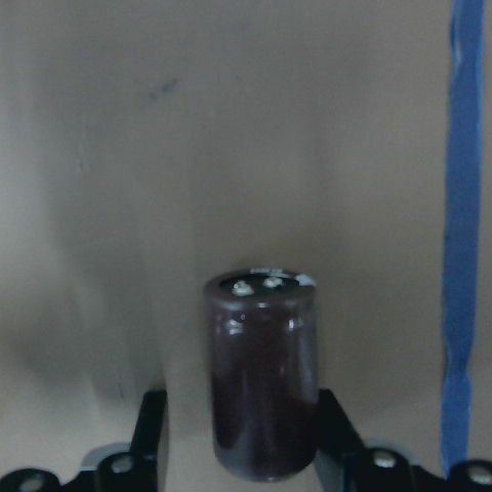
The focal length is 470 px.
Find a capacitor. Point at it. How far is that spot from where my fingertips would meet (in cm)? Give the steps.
Where the fingertips would meet: at (236, 418), depth ≈ 16.0 cm
Capacitor: at (259, 308), depth ≈ 11.9 cm
Forward = object depth − fingertip depth = 11.9 − 16.0 = -4.1 cm
Right of the fingertips ≈ 0.3 cm
Down from the fingertips ≈ -4.3 cm
Total distance = √(forward² + right² + down²) = √((-4.1)² + 0.3² + (-4.3)²) = 5.9 cm
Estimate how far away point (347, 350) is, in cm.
15.2
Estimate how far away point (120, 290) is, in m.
0.14
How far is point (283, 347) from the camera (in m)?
0.12
